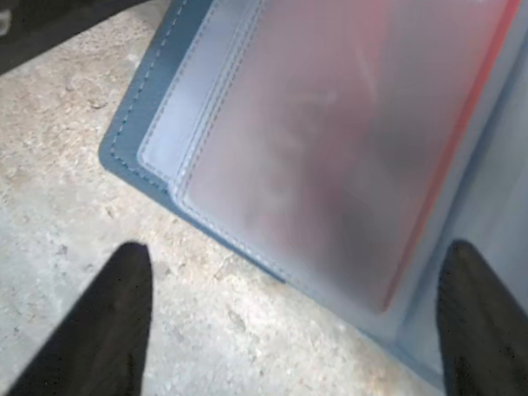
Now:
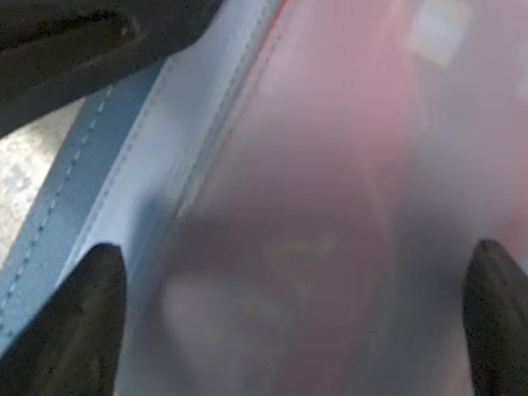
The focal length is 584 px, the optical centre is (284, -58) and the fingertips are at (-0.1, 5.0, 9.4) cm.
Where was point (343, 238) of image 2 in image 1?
[342, 93]
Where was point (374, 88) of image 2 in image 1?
out of view
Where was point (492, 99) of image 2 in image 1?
out of view
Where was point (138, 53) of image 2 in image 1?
out of view
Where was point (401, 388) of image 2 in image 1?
[392, 198]
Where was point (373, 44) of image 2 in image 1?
out of view
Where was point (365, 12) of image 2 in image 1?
out of view
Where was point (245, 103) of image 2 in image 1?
[276, 1]
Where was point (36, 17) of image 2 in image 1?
out of view
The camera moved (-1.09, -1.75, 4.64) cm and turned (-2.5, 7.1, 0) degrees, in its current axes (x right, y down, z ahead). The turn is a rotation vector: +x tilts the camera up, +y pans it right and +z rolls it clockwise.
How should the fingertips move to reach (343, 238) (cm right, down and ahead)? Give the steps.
Match in image 1: (342, 93)
Lens distortion: small
Without the rotation = (342, 93) rotated by (2.5, -7.1, 0) degrees = (269, 65)
Shift in y = 65 - 238 = -173 px
Pixels from centre = 65 - (-58) = 123 px
Depth = (focal length · move down - pixels from centre · move ahead) / shift = (584 · (-1.75) - 123 · 4.64) / (-173) = (-1022 - 570.72) / (-173) = -1592.72 / (-173) = 9.2 cm
Right of the camera ≈ 0.9 cm
Down from the camera ≈ 4.3 cm
Offset = (right, down, depth) - fingertips = (0.9, 4.3, 9.2) - (-0.1, 5.0, 9.4) = (1.0, -0.7, -0.2) cm
Would the fingertips close on that exact spot? yes
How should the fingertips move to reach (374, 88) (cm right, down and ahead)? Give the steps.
Match in image 1: out of view, so can't triangulate
Depth ≈ 9.9 cm
Right of the camera ≈ 1.5 cm
Down from the camera ≈ 2.3 cm
Offset = (right, down, depth) - fingertips = (1.5, 2.3, 9.9) - (-0.1, 5.0, 9.4) = (1.6, -2.7, 0.5) cm
Would the fingertips close on that exact spot? no
